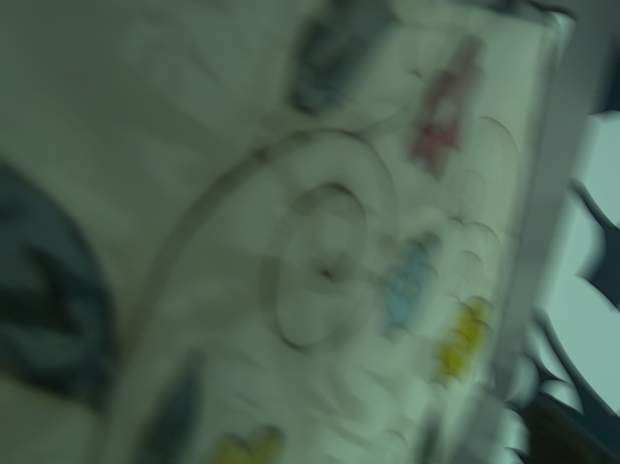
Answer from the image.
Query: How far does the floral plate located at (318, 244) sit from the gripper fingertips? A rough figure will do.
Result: 0.05 m
